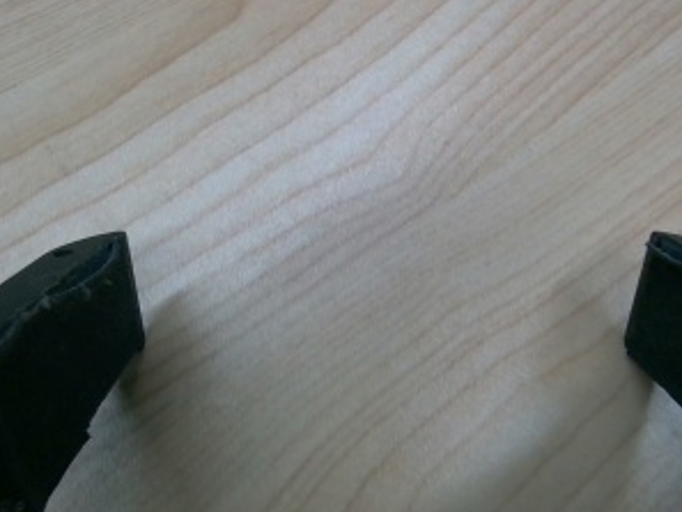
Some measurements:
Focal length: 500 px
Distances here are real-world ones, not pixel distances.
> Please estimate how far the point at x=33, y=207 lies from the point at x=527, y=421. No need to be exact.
About 11 cm.
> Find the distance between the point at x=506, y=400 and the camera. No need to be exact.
About 9 cm.
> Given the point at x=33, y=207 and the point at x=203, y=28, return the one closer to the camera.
The point at x=33, y=207.
